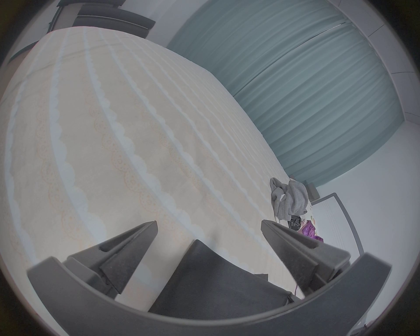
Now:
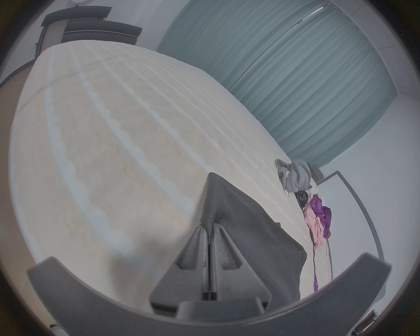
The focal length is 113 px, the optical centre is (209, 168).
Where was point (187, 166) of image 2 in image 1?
[130, 195]
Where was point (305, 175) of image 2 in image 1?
[301, 200]
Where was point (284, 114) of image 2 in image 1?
[287, 128]
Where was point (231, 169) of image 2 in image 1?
[204, 197]
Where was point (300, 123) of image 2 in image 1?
[303, 139]
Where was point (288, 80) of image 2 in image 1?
[296, 93]
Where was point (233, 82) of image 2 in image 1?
[239, 88]
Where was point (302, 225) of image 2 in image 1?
hidden
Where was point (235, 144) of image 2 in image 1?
[220, 160]
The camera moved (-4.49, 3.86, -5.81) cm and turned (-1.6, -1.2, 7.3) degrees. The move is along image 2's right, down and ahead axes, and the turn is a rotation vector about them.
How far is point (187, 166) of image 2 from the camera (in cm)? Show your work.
Match in image 1: (130, 195)
Lens distortion: too large to triangulate
Depth by eye ≈ 16.6 cm
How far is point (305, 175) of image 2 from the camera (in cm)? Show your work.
Match in image 1: (301, 200)
Lens distortion: too large to triangulate
Depth by eye ≈ 41.4 cm
